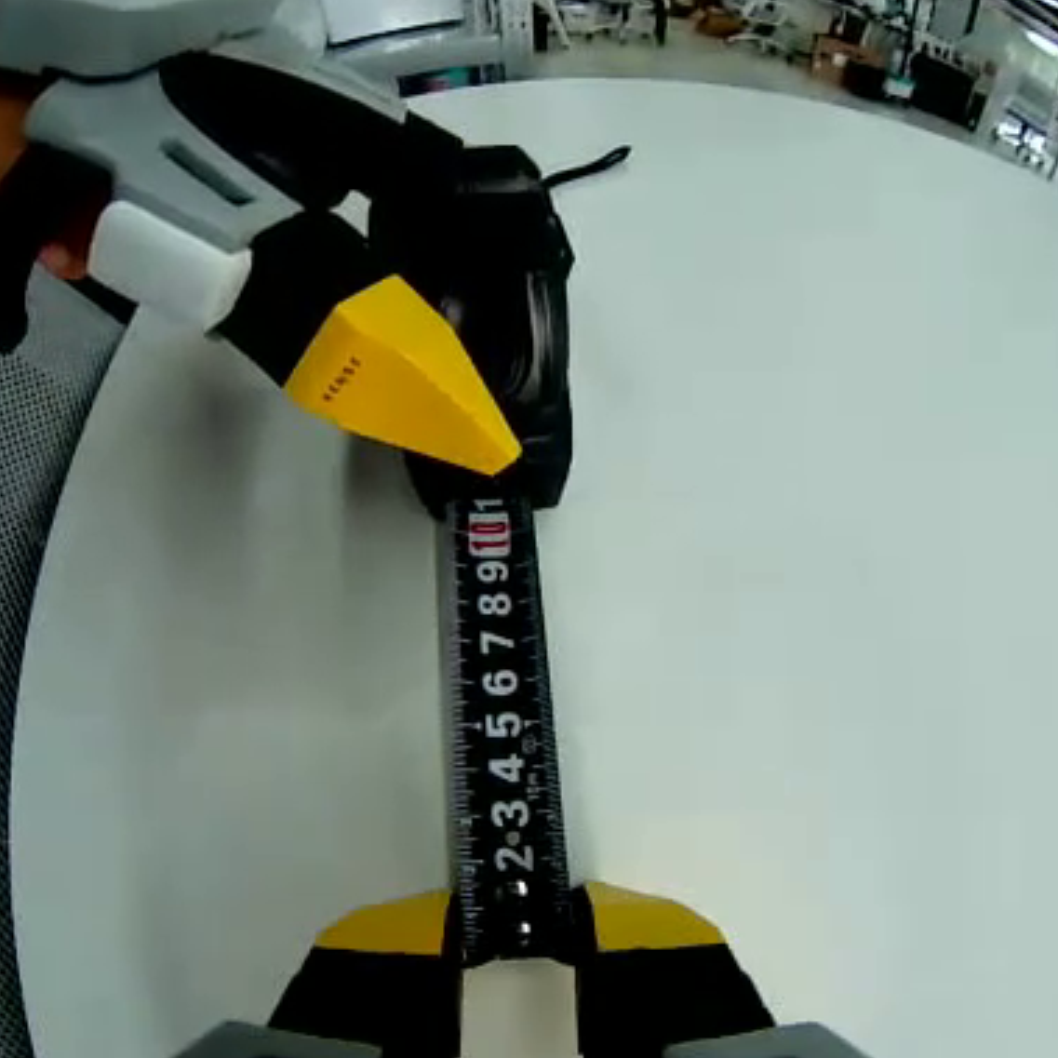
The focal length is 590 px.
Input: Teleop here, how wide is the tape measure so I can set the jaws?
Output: 2.2 centimetres
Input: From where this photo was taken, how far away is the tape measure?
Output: 11.2 centimetres
